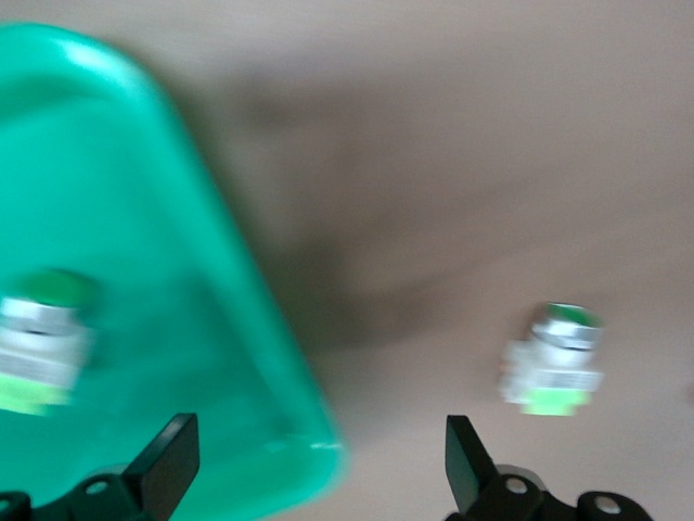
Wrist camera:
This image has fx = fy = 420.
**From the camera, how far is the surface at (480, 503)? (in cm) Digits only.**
9.7

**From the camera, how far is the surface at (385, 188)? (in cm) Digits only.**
20.5

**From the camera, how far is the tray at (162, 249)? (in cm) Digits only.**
20.2

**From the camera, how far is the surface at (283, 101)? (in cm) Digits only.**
18.1

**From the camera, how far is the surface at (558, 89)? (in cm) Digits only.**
19.5

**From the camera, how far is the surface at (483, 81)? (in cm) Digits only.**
18.9

